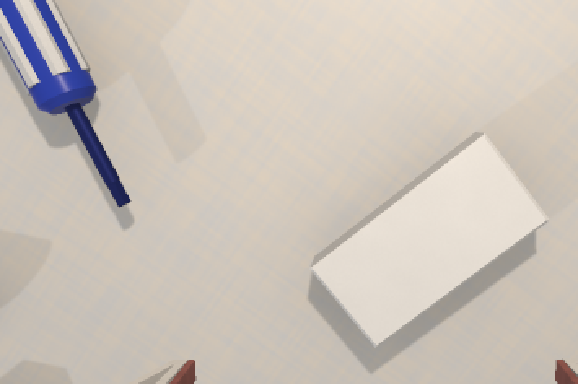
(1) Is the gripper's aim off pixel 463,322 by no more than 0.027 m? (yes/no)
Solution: no
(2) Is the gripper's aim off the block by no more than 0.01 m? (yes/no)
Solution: no
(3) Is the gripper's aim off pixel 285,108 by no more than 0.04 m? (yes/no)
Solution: no
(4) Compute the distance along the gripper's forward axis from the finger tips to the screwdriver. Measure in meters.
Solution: 0.073 m
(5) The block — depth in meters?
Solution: 0.217 m
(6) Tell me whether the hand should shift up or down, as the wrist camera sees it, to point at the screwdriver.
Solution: up
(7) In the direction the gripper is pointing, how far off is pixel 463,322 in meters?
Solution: 0.101 m
